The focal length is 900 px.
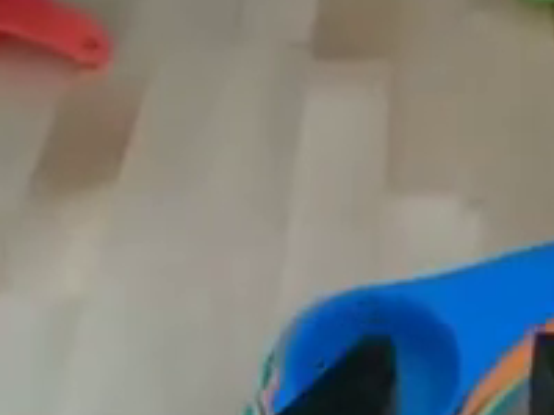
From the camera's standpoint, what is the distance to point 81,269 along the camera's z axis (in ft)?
1.48

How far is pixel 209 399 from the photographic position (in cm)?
39.6

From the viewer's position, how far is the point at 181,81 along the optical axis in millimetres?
526

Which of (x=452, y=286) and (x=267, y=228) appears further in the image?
(x=267, y=228)

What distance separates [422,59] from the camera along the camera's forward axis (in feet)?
1.68

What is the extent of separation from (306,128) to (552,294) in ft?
0.64

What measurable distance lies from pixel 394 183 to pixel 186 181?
0.11 meters

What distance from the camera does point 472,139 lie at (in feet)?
1.54

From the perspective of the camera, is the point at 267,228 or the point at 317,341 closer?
the point at 317,341

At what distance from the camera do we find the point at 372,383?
0.293 ft

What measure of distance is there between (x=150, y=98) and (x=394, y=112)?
139mm

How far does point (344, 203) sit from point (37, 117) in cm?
18.9

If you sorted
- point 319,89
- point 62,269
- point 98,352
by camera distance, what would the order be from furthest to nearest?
point 319,89, point 62,269, point 98,352

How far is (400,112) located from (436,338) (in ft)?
0.61

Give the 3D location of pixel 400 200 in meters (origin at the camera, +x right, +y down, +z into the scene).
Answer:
(0.063, -0.004, 0.449)

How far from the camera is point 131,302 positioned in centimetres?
43.4

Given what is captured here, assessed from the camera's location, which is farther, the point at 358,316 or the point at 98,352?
the point at 98,352

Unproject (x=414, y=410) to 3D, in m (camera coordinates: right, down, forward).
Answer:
(0.049, 0.073, 0.317)

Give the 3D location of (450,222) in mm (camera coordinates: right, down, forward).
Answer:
(86, 7, 436)

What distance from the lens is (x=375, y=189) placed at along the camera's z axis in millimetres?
457

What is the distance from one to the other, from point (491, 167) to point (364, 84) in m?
0.09

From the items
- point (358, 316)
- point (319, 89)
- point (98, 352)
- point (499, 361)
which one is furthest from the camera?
point (319, 89)

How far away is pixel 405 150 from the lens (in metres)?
0.47
